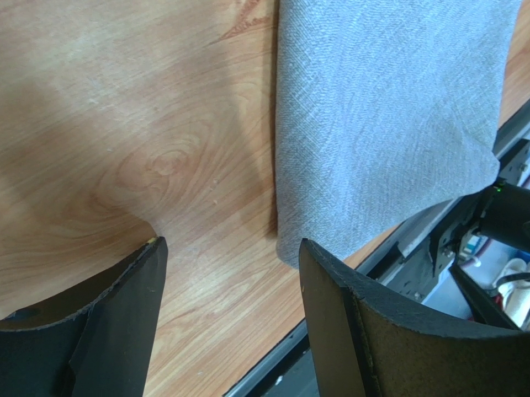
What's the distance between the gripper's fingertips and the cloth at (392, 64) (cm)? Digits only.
13.7
